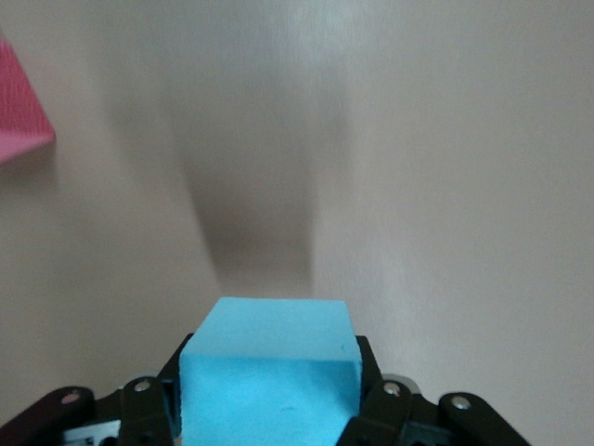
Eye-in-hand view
Which has the larger distance to the camera, point (68, 68) or point (336, 414)?
Answer:
point (68, 68)
Which has the larger distance to the camera, point (543, 111) or point (28, 335)?
Answer:
point (28, 335)
Which has the larger distance to the camera, point (454, 366) or point (22, 112)?
Answer:
point (454, 366)
How far is point (345, 48) away from point (68, 68)?
Answer:
17.0 cm
Point (345, 48) — depth?
Answer:
21.3 cm
what is distance between point (543, 111) and point (28, 335)
Answer:
38.3 cm
